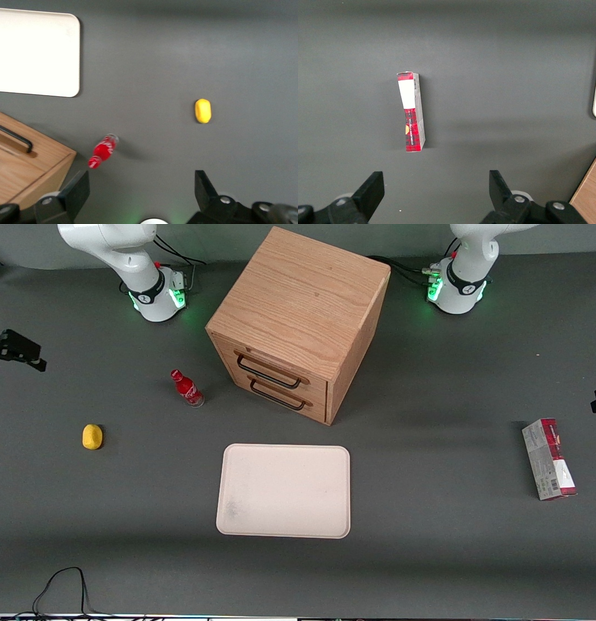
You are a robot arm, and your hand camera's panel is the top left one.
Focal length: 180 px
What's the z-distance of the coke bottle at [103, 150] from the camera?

It's about 52.3 centimeters away.

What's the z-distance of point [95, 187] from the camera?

It's about 68.3 centimeters away.

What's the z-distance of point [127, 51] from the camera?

It's about 59.1 centimeters away.

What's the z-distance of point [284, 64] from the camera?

It's about 58.8 centimeters away.

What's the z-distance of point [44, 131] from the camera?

It's about 64.8 centimeters away.

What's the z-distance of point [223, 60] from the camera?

It's about 58.9 centimeters away.

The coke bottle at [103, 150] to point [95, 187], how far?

Around 24.7 centimeters, point to point.

